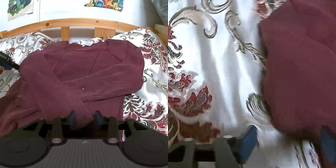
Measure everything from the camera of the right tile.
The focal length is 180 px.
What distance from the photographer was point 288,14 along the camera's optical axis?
276 millimetres

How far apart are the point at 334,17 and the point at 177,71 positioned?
26.4cm

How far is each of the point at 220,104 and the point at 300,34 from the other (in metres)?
0.143

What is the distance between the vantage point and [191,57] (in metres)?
0.212

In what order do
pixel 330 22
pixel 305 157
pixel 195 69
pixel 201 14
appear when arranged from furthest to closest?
pixel 330 22, pixel 201 14, pixel 195 69, pixel 305 157

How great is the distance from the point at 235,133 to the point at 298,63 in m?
0.108

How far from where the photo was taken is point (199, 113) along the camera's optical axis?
0.188 m

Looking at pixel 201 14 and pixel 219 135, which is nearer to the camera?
pixel 219 135

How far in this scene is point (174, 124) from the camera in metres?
0.173

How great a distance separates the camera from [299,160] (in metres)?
0.174

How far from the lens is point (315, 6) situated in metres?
0.281

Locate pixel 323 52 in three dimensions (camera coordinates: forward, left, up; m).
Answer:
(0.217, -0.090, 0.041)

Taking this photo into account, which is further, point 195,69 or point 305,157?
point 195,69

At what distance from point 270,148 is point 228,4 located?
213 mm

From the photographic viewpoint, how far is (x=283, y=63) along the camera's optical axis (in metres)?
0.216

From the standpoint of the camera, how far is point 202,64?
21.5 centimetres

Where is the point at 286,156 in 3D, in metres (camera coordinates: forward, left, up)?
(0.177, -0.034, -0.075)

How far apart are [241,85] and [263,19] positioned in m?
0.129

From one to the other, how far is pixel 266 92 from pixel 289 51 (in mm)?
59

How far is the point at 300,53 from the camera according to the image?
0.218 metres

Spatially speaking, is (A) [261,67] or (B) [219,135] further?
(A) [261,67]

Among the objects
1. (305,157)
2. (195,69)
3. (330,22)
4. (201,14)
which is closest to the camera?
(305,157)

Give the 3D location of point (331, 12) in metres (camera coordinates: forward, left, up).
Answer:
(0.287, -0.137, 0.129)
